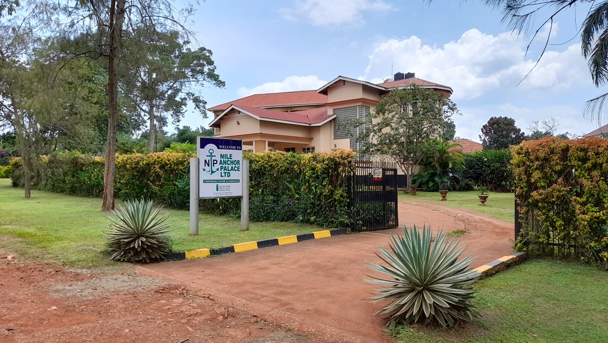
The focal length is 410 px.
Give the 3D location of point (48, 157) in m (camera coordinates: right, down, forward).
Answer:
(-14.77, -0.83, 23.70)

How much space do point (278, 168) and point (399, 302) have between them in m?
7.97

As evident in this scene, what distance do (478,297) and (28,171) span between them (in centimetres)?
2170

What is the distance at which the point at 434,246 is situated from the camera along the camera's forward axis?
14.3 ft

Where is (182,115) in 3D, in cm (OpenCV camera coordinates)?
(-1352, -618, 4578)

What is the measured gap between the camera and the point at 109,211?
14.3 meters

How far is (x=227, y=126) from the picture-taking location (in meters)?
29.6

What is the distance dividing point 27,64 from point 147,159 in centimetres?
745

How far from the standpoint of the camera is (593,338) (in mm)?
3795

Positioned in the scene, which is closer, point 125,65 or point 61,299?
point 61,299

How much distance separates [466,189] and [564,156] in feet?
71.3

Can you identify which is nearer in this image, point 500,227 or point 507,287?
point 507,287

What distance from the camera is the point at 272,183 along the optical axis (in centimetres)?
1209

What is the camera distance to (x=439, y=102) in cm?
2489

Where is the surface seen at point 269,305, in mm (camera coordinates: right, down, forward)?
(-405, 1563, 4801)

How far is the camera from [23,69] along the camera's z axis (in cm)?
1833

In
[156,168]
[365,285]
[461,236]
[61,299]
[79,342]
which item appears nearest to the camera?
[79,342]

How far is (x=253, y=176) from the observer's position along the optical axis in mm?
12562

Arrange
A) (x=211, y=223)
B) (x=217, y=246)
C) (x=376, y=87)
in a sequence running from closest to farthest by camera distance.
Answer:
(x=217, y=246)
(x=211, y=223)
(x=376, y=87)

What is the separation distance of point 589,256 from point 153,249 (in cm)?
722

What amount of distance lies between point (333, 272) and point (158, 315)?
9.51ft

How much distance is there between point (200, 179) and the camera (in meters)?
9.76

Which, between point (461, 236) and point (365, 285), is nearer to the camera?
point (365, 285)
